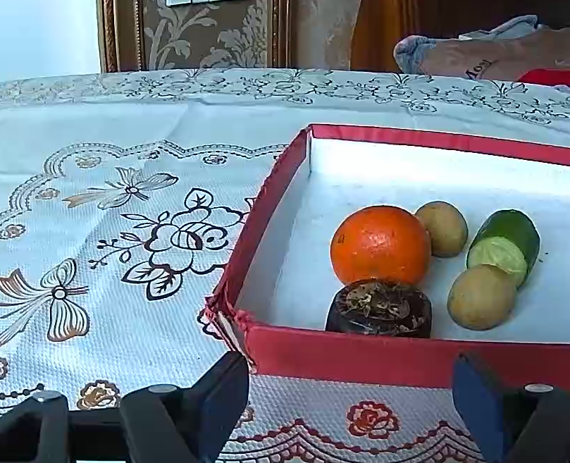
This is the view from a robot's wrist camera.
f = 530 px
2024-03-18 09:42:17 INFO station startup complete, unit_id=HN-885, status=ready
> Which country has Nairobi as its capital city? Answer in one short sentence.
Nairobi is the capital of Kenya.
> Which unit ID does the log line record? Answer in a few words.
Unit ID HN-885
> What is the depth value of the patterned tablecloth at [39, 225] in centimeters? Roughly is fine. Return JSON.
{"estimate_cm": 31}
> Need to know if the surface at [107, 108] is further from the camera than the red-walled tray at [553, 361]. Return JSON.
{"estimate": true}
> What's farther from the viewpoint: the surface at [188, 89] or the surface at [523, 187]? Return JSON.
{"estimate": "surface at [188, 89]"}
> The surface at [81, 181] — depth in centimeters? Roughly is fine. Return JSON.
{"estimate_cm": 36}
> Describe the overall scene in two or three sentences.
A shallow box with a white inside and red edges sits on a pale tablecloth printed with flowers and butterflies or bows. Inside it are a round orange item, a dark round object, a cut green vegetable and two small brownish, potato-like items. Dark gripper fingers show along the bottom edge, and furniture and some fabric are visible in the background.
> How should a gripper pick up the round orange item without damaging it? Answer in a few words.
Gently, gripping both sides evenly.
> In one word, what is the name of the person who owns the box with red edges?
Unknown
